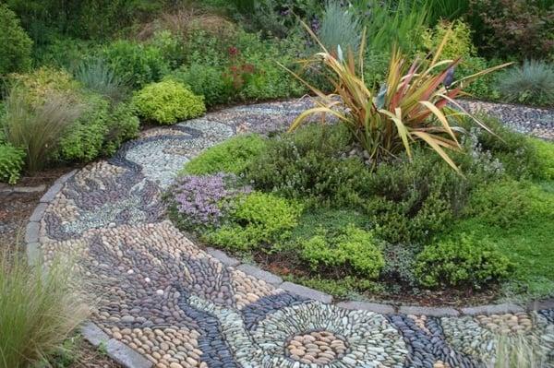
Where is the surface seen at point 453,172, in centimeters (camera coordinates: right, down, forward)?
(124, -8, 430)

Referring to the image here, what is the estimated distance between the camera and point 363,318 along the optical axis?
331 cm

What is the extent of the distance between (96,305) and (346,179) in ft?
6.57

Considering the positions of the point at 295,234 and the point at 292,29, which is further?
the point at 292,29

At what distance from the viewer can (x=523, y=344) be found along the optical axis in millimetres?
2516

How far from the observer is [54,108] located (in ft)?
16.8

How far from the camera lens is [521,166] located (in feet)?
15.5

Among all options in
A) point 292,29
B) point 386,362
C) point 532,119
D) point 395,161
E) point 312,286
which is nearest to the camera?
point 386,362

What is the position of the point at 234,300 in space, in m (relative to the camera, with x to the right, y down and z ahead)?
(-0.24, 0.65, 3.46)

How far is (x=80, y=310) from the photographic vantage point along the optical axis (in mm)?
2848

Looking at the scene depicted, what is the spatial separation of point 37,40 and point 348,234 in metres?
5.78

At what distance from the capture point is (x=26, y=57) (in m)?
6.18

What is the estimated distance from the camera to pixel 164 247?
4.01m

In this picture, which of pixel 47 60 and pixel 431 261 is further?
pixel 47 60

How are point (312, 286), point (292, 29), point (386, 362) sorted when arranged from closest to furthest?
point (386, 362)
point (312, 286)
point (292, 29)

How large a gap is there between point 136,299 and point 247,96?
4236 mm

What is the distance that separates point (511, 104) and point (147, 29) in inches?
194

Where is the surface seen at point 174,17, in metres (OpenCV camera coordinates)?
(-1.44, -2.34, 8.66)

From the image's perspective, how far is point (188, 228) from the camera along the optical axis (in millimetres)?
4266

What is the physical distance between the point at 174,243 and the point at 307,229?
89 centimetres

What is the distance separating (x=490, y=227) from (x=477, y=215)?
5.1 inches

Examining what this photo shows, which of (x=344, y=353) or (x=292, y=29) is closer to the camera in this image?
(x=344, y=353)

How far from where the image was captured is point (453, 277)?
362cm
